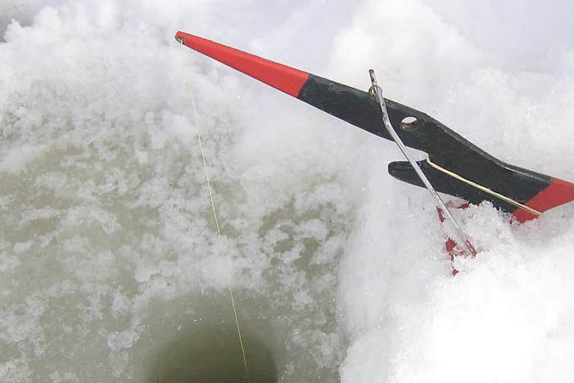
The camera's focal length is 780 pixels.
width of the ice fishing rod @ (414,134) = 6 centimetres
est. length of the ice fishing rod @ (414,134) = 34 centimetres
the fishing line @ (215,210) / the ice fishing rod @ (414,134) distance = 25 centimetres
